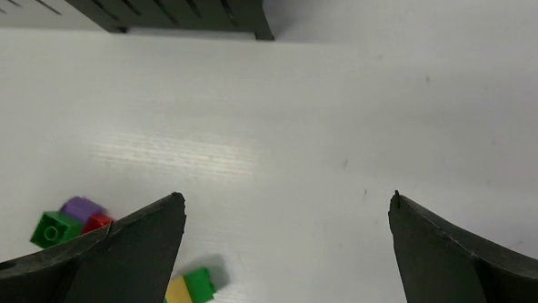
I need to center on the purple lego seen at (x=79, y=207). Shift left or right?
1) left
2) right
1
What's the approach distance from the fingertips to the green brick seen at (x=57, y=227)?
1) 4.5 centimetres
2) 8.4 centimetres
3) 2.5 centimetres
2
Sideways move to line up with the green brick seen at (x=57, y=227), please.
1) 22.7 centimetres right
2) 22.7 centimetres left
2
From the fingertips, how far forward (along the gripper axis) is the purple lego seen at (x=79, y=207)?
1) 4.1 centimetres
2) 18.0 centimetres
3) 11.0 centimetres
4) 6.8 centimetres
3
